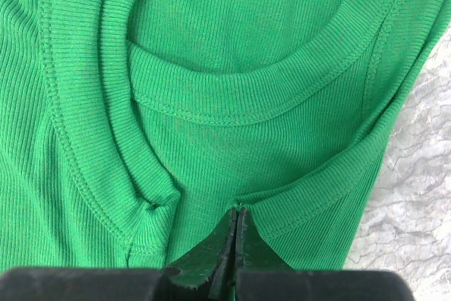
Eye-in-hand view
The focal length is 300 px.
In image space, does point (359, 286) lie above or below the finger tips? below
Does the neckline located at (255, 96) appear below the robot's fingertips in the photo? no
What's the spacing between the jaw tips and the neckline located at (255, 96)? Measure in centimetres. 6.1
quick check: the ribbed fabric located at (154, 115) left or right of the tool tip left
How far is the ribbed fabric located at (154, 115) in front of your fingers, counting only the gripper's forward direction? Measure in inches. 1.5
